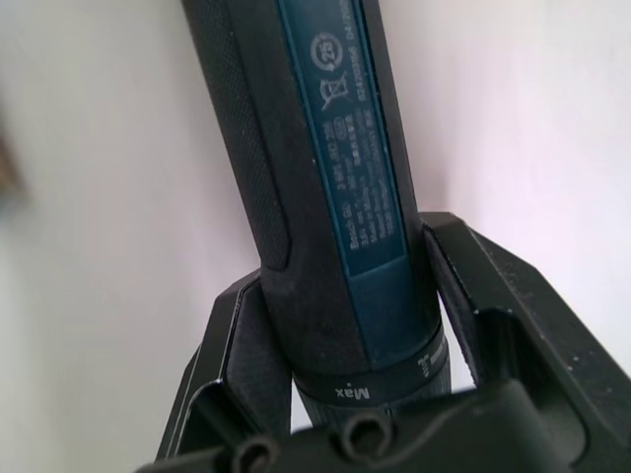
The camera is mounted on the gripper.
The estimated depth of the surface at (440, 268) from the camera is 7.0 centimeters.
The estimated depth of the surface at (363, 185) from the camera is 6.4 centimeters.
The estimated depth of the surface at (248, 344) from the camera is 7.1 centimeters.
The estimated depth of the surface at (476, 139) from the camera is 10.7 centimeters.
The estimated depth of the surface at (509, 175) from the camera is 11.0 centimeters.
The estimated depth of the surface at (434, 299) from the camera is 7.8 centimeters.
